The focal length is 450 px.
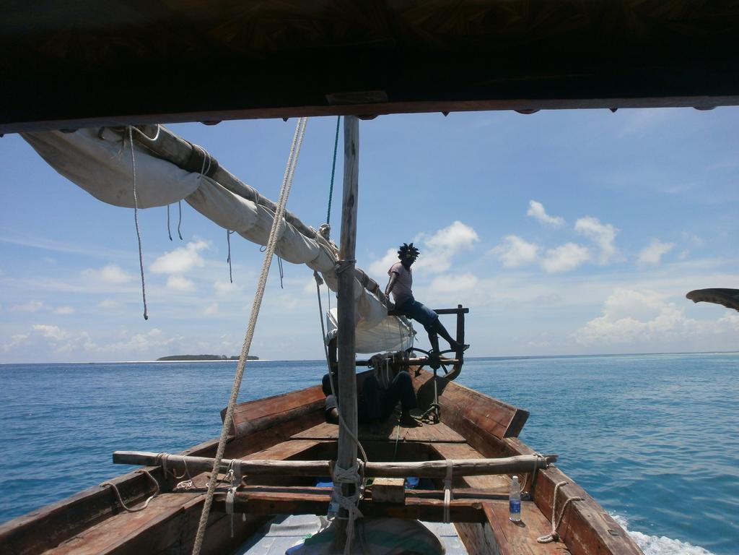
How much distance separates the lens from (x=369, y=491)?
3.34m

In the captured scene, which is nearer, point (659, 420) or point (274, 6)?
point (274, 6)

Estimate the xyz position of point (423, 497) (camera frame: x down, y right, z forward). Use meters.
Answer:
(1.62, 0.40, 3.35)

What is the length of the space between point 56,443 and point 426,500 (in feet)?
66.2

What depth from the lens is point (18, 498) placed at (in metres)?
11.4

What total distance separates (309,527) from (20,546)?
2.85 metres

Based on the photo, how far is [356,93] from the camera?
4.40 ft

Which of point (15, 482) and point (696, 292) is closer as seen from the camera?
point (696, 292)

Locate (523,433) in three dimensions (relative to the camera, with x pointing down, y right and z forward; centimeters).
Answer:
(576, 568, 1677)

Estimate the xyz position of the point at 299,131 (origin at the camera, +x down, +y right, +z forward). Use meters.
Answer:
(-0.90, -0.44, 2.82)

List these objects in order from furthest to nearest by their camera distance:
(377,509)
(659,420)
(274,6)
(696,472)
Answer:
1. (659,420)
2. (696,472)
3. (377,509)
4. (274,6)

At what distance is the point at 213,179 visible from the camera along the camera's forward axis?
323 centimetres

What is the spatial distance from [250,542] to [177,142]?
12.0 feet

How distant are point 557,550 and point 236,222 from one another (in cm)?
310

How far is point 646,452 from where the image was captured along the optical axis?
1334cm

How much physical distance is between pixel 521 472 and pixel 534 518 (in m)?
0.34

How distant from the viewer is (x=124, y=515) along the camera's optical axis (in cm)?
312

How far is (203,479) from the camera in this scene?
3881mm

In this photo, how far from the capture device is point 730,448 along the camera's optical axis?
1359 cm

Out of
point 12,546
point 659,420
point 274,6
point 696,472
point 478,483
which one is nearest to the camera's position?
point 274,6

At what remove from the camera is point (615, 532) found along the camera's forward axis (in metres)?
2.40

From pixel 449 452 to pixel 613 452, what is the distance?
36.7 feet

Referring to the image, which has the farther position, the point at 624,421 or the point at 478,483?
the point at 624,421
